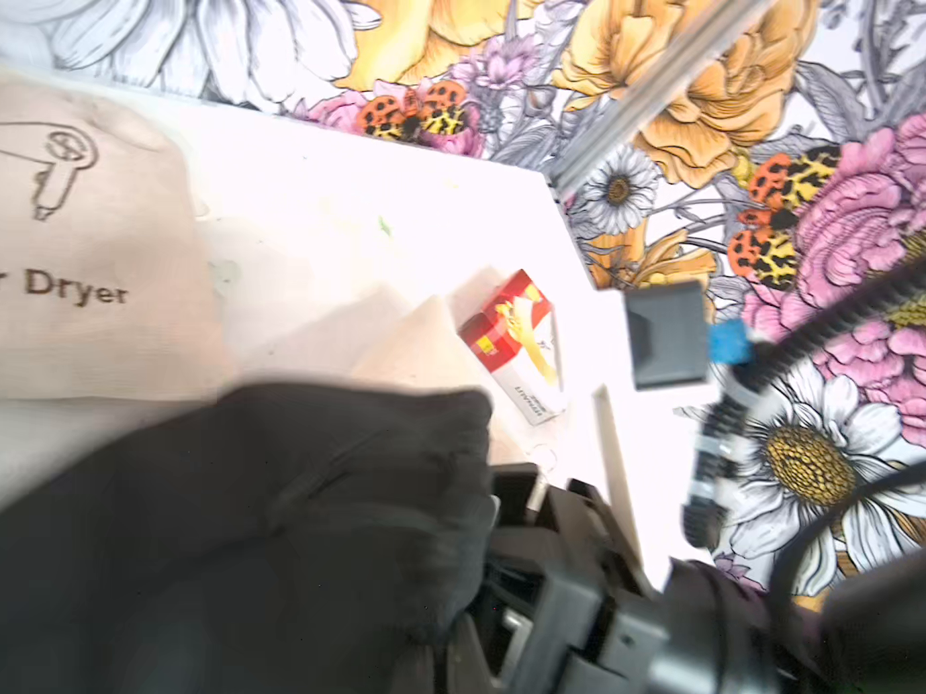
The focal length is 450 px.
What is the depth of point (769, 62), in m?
0.56
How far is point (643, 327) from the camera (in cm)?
14.1
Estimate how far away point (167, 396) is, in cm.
28.6
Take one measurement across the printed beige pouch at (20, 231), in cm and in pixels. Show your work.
Actual span ≈ 18.1 cm
Edges: (19, 84), (23, 397)
Span in the image = √((23 − 19)² + (397 − 84)²) = 313 px
